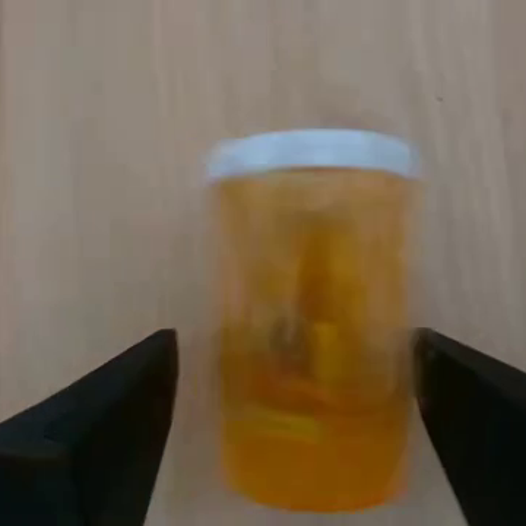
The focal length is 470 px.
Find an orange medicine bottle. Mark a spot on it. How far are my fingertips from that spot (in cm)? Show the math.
Where the fingertips would meet: at (291, 345), depth: about 10.9 cm
Orange medicine bottle: at (316, 316), depth: about 10.2 cm
Forward = object depth - fingertip depth = 10.2 - 10.9 = -0.7 cm
Right of the fingertips: about 0.5 cm
Down from the fingertips: about -0.8 cm
Straight-line distance = sqrt(forward^2 + right^2 + down^2) = sqrt((-0.7)^2 + 0.5^2 + (-0.8)^2) = 1.2 cm
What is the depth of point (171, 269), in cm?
12.6
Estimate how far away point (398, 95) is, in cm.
12.6
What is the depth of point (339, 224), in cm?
10.6
